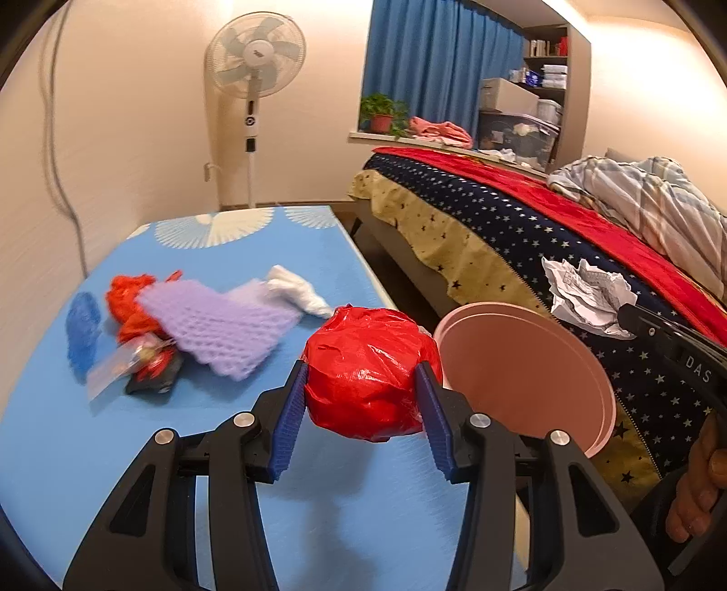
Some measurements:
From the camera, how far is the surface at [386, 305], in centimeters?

Maybe 31.0 cm.

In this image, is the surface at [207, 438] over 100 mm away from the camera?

no

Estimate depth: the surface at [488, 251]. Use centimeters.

47.4 cm or so.

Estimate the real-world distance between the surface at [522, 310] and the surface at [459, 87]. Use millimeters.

~2492 mm

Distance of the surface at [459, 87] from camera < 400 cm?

yes

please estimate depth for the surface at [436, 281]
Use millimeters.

656 mm, roughly.

